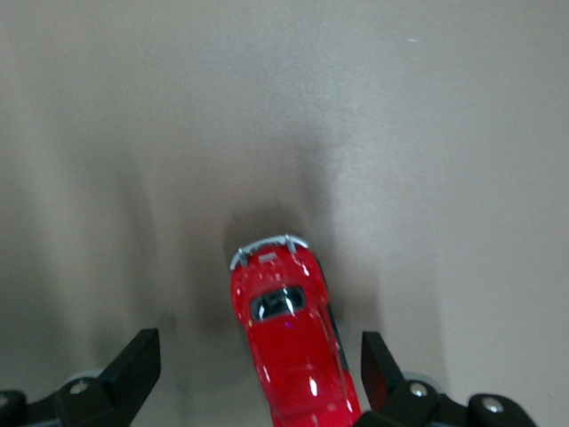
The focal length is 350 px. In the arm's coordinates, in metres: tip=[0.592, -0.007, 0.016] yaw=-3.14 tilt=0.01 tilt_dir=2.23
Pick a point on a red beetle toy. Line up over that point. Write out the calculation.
Red beetle toy: at (293, 351)
Spot straight below the gripper: (264, 340)
Gap right in the picture ≈ 0.013 m
Gap up in the picture ≈ 0.002 m
Picture right, in the arm's axes = (cos(yaw), sin(yaw)) = (cos(-3.14), sin(-3.14)) = (-1.000, -0.002)
Picture up, in the arm's axes = (-sin(yaw), cos(yaw)) = (0.002, -1.000)
Move = gap right × picture right + gap up × picture up = 0.013 × (-1.000, -0.002) + 0.002 × (0.002, -1.000) = (-0.013, -0.002) m
Target = tip + move = (0.592, -0.007) + (-0.013, -0.002) = (0.579, -0.009) m
Distance to move = √((-0.013)² + (-0.002)²) = 0.013 m
Lined up already (within 0.02 m)? 0.013 < 0.02, so yes
